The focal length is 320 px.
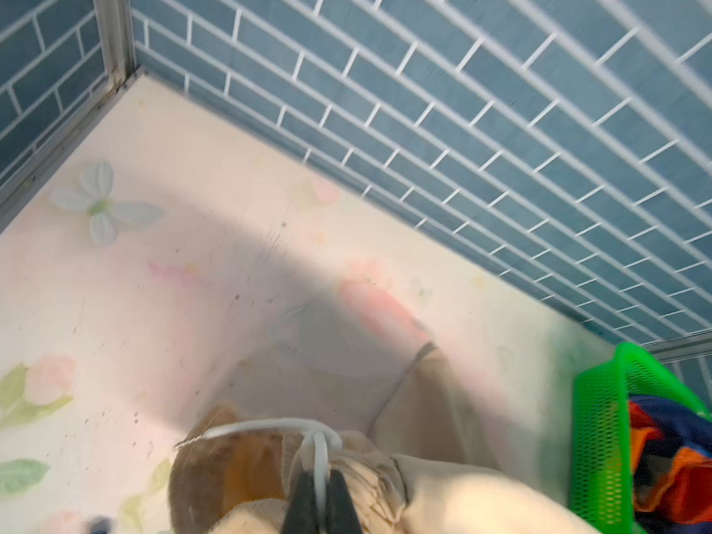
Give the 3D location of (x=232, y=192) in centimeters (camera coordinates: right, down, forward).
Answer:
(-18.7, -10.1, 47.1)

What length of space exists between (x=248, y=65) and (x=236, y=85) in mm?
40

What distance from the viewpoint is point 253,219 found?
469mm

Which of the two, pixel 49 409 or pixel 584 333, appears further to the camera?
pixel 584 333

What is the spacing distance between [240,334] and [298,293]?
0.334ft

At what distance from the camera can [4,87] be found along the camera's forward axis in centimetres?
33.6

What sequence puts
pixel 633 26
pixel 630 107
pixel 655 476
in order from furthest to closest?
pixel 655 476 → pixel 630 107 → pixel 633 26

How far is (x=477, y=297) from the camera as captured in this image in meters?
0.650

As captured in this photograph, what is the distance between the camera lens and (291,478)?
0.097 metres

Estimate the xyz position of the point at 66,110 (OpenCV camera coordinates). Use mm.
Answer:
(-419, -211, 436)

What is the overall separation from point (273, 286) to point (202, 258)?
0.327 ft

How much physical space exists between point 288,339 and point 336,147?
31.7 centimetres

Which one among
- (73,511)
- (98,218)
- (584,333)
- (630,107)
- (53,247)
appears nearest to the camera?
(73,511)

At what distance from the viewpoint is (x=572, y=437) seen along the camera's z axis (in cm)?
59.9

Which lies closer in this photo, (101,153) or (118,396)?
(118,396)

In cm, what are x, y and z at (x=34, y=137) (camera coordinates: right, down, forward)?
(-42.7, -16.2, 39.2)

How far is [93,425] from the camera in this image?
0.896 feet

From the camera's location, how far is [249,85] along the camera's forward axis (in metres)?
0.508

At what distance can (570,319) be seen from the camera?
0.816 m

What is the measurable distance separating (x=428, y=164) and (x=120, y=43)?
1.631 feet

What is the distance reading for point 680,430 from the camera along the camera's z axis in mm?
532

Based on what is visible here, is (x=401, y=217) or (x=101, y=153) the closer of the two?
(x=101, y=153)

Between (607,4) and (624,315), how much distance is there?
63.0 cm
